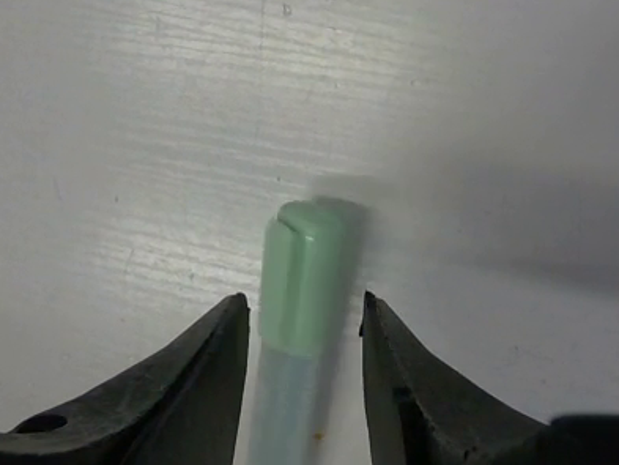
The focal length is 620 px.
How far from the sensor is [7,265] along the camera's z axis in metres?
0.25

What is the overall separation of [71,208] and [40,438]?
179 millimetres

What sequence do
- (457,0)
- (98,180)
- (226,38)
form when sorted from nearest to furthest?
(457,0)
(226,38)
(98,180)

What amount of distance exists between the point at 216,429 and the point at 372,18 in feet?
0.42

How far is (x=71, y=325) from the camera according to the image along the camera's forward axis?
0.25 meters

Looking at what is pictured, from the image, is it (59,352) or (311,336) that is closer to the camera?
(311,336)

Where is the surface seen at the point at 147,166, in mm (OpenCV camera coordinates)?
(-57, -23, 219)

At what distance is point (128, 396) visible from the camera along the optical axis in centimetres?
8.8

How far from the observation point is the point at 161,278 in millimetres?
229

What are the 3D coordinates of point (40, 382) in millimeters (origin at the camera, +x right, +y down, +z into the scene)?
(-112, 62, 258)

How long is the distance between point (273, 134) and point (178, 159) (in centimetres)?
3.6

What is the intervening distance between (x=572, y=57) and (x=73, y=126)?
16.7 cm

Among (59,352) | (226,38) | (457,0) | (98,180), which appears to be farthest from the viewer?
(59,352)

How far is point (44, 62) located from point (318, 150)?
0.343 feet

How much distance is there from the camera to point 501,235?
189 mm

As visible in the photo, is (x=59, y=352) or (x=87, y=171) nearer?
(x=87, y=171)

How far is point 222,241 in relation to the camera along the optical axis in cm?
21.8

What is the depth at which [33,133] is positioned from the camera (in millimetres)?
229

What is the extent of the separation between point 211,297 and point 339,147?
0.07 meters

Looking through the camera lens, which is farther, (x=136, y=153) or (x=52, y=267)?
(x=52, y=267)

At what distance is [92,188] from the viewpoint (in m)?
0.23

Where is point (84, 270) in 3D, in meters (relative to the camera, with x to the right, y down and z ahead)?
(-0.086, 0.014, 0.238)

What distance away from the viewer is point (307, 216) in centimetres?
19.3
